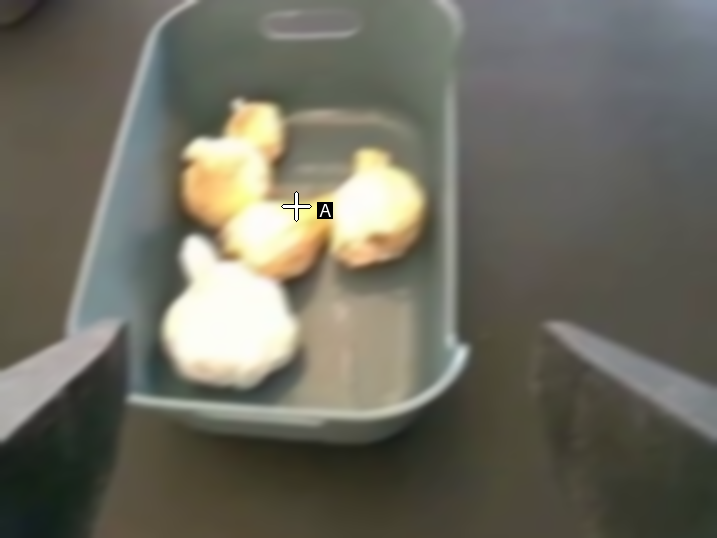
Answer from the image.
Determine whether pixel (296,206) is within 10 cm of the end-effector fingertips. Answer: nope
